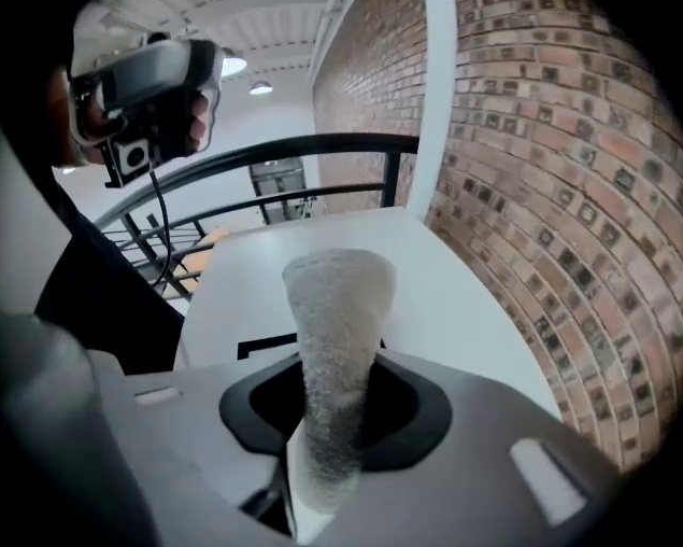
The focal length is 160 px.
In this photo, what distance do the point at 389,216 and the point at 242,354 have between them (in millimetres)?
512

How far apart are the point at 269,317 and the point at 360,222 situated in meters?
0.36

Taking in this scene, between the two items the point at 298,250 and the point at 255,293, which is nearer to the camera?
the point at 255,293

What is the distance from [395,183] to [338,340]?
2.875 ft

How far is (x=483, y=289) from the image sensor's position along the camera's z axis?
0.29 meters

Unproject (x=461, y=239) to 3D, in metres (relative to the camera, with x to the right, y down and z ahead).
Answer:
(0.523, -0.144, 0.600)

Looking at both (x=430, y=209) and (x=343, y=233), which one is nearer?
(x=343, y=233)

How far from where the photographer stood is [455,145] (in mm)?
478

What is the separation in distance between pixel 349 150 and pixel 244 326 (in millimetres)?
743

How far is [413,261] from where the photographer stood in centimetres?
34.7

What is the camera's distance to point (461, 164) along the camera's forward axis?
48.7cm

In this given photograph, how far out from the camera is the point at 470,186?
48.7 cm

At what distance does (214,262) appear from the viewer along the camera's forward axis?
0.36m

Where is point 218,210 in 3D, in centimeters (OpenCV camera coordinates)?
(-60.1, -30.4, 64.9)

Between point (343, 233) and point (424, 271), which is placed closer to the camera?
point (424, 271)

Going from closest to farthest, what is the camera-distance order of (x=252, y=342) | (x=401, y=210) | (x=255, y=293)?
(x=252, y=342), (x=255, y=293), (x=401, y=210)

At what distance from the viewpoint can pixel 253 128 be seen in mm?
2606

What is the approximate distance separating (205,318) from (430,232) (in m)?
0.58

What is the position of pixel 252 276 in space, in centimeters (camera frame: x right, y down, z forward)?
(-19.3, 0.7, 32.5)

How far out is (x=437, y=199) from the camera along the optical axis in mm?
693

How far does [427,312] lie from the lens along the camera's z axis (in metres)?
0.26

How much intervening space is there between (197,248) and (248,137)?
3.77 metres

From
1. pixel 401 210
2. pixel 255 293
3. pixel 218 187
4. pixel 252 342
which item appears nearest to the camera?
pixel 252 342
